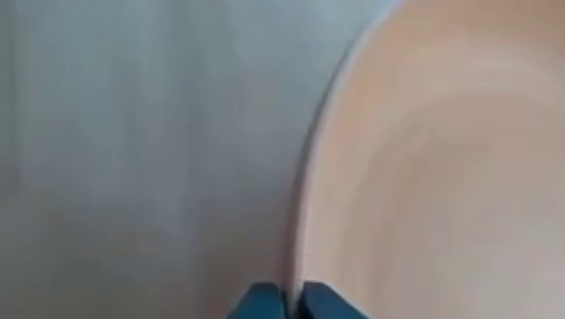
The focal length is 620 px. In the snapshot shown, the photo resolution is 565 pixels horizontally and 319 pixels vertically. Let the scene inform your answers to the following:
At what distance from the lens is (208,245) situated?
7.63 inches

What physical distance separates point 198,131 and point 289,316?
126 millimetres

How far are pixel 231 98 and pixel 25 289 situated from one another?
0.322 ft

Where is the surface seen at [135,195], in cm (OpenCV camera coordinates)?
(-4.5, 1.1, 18.8)

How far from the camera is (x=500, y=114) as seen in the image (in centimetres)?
17.5

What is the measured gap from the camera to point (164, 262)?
183 mm

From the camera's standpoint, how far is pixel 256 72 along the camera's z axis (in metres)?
0.233

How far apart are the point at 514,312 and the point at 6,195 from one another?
138 millimetres

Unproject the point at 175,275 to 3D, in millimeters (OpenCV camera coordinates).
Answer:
(-32, 35, 183)

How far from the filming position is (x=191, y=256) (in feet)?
0.619

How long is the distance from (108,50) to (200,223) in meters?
0.065

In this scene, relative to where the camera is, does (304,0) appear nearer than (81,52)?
No

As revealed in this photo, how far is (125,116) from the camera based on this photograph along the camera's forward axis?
7.77 inches

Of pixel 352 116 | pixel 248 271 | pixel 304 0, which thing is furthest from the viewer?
pixel 304 0

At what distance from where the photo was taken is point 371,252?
142 mm

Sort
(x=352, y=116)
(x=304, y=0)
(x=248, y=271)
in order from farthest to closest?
(x=304, y=0), (x=248, y=271), (x=352, y=116)

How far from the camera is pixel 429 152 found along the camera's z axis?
16.0 centimetres

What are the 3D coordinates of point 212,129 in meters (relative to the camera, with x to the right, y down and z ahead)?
(-0.024, -0.010, 0.213)

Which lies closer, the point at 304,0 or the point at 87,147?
the point at 87,147

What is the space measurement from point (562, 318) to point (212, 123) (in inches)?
4.75

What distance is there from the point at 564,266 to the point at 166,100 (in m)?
0.129

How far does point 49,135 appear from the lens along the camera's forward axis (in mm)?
181

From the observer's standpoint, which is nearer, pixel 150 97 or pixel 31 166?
pixel 31 166
